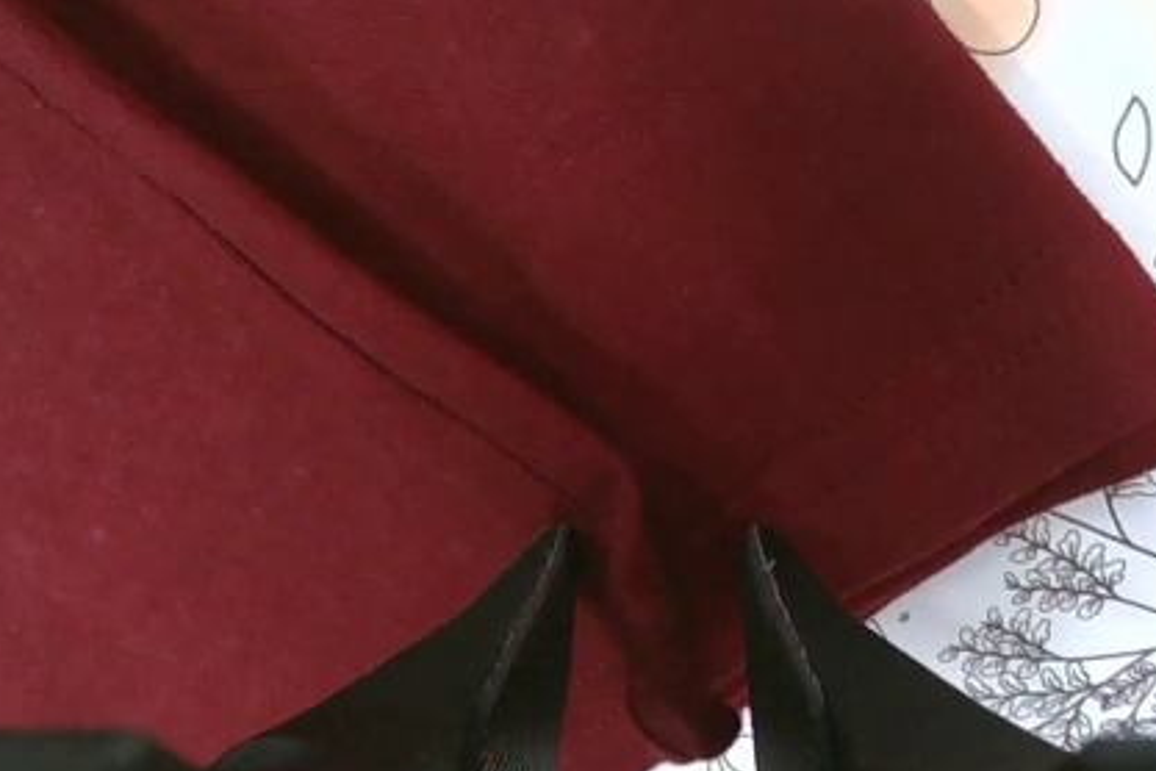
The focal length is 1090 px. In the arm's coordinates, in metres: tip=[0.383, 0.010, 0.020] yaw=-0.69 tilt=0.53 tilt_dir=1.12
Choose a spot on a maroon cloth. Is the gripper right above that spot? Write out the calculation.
Maroon cloth: pixel (353, 159)
Going straight down, the gripper lands at: (664, 524)
Error right in the image ≈ -0.041 m
Error up in the image ≈ 0.051 m
Image right, in the arm's axes = (cos(yaw), sin(yaw)) = (cos(-0.69), sin(-0.69)) = (0.771, -0.637)
Image up, in the arm's axes = (-sin(yaw), cos(yaw)) = (0.637, 0.771)
Move = error right · image right + error up · image up = -0.041 · (0.771, -0.637) + 0.051 · (0.637, 0.771) = (0.001, 0.065) m
New position = tip + move = (0.383, 0.010) + (0.001, 0.065) = (0.384, 0.075) m
Distance to move = √(0.001² + 0.065²) = 0.065 m
Lined up (within 0.02 m)? 0.065 ≥ 0.02, so no
